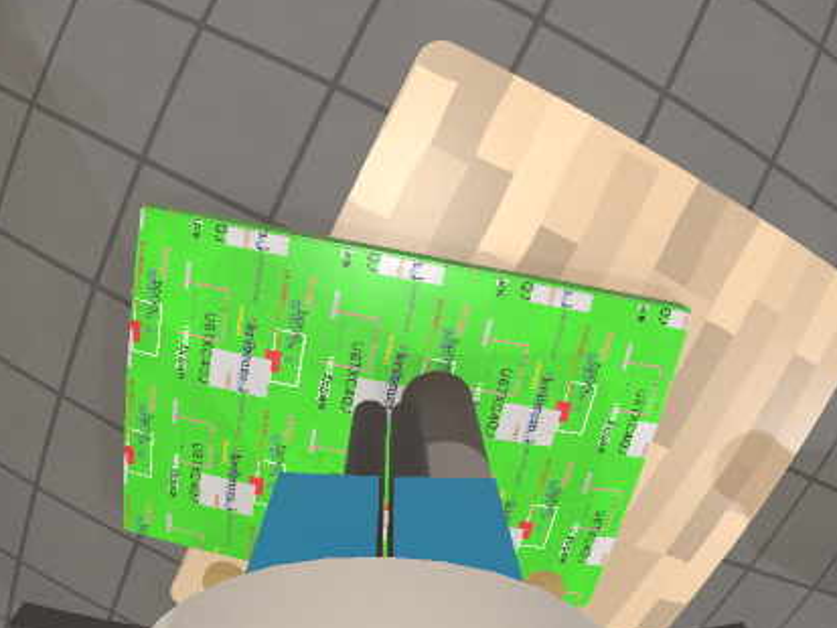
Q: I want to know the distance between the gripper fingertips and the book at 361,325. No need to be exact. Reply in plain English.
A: Distance from the fingertips to the book at 361,325: 3 inches.
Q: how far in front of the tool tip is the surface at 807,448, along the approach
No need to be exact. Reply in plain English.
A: Depth-wise, along the approach, the surface at 807,448 lies in front of the fingers by 4 inches.
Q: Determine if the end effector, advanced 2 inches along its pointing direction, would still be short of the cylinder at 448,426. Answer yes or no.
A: No
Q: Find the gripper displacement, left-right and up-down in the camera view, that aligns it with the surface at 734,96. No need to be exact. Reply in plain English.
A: In the plane at right angles to the fingers, the tool must move to align with the surface at 734,96 by 5 inches right and 4 inches up.
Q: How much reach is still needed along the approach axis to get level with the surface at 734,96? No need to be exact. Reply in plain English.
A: The forward offset of the surface at 734,96 from the gripper's fingertips along the approach axis is 4 inches.
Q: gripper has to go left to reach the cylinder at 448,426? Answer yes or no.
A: No
